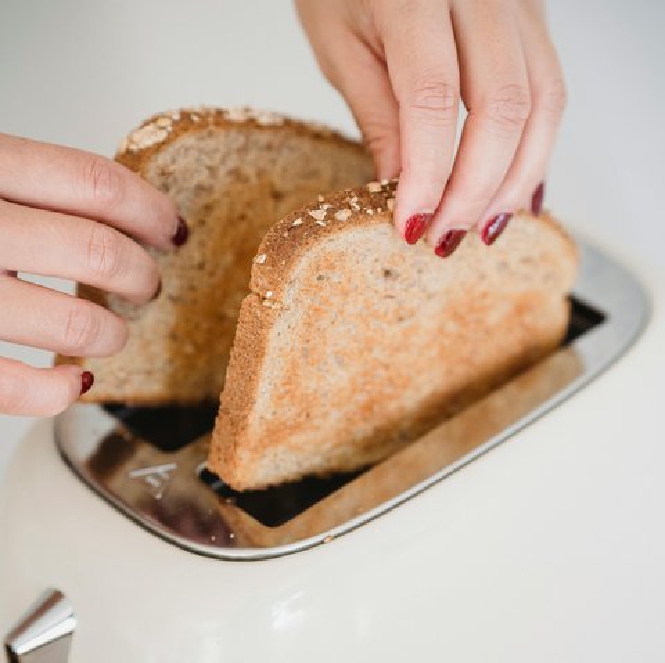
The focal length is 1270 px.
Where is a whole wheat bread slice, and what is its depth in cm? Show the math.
Pixel: (376, 335)
Opposite edges: (218, 415), (570, 241)
Size in pixels = sqrt((570 - 218)^2 + (415 - 241)^2) = 393 px
Physical size: about 10.5 cm
Depth = focal length * physical size / size in pixels = 1270 * 10.5 / 393 = 33.9 cm
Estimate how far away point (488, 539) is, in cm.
31.9
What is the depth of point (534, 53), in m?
0.346
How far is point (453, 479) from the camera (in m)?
0.326
